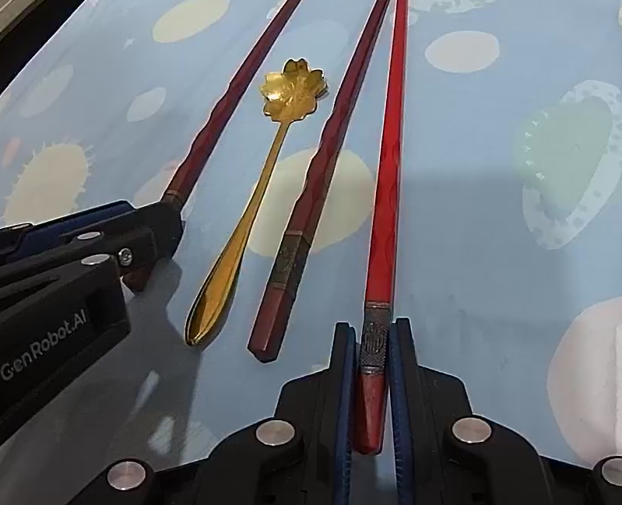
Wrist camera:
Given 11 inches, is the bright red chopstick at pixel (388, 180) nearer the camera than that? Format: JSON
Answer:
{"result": true}
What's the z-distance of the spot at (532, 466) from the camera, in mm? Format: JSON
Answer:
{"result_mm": 61}
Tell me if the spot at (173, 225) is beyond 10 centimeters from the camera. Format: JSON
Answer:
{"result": true}
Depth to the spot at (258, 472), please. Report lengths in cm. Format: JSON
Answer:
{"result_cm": 6.6}
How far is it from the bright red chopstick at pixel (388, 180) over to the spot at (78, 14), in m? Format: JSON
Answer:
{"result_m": 0.356}
